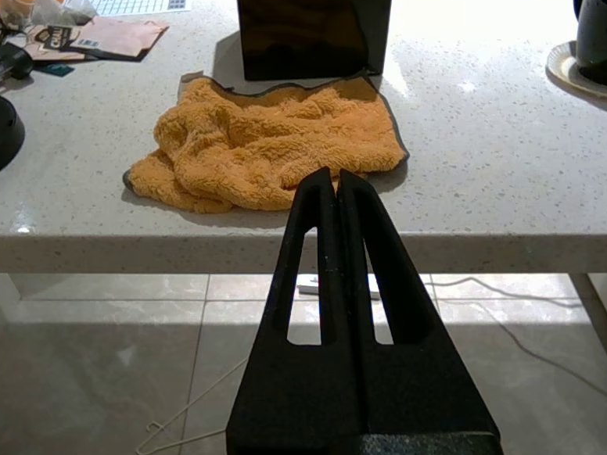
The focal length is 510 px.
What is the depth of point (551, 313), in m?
1.389
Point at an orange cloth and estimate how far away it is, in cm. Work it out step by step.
Pixel: (243, 143)
Edge pixels: (158, 145), (401, 145)
Size in the image = 401 - 158 = 243 px
Physical size ~ 18.4 cm
Distance = focal length * physical size / size in the image = 510 * 18.4 / 243 = 38.6 cm
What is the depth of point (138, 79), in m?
0.499
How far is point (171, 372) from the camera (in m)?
1.340
